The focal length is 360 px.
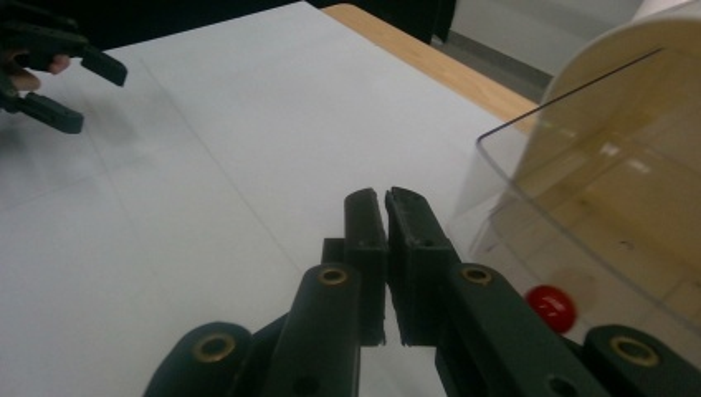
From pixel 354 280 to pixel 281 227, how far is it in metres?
0.249

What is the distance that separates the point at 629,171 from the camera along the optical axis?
0.922 feet

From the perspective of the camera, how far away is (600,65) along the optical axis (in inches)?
6.50

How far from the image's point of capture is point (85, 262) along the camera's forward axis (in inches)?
11.14

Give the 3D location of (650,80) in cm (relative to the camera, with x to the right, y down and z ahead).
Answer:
(19.5, -7.7, 23.2)

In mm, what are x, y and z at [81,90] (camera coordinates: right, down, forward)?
(-322, -130, 428)

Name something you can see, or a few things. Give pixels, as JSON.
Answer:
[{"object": "clear curved door", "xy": [571, 205]}]

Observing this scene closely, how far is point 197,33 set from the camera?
0.531 meters

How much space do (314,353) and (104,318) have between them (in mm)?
271

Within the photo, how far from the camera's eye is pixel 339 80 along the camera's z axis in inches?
18.43

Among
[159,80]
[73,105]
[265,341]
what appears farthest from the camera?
[159,80]

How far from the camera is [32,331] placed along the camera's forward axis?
247 millimetres

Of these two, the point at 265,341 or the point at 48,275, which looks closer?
the point at 265,341

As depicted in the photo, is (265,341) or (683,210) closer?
(265,341)

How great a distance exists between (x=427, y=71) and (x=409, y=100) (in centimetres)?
11.0

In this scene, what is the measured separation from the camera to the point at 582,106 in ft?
0.618

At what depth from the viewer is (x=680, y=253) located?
27.7 centimetres

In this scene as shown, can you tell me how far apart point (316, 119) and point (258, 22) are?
26.3 centimetres
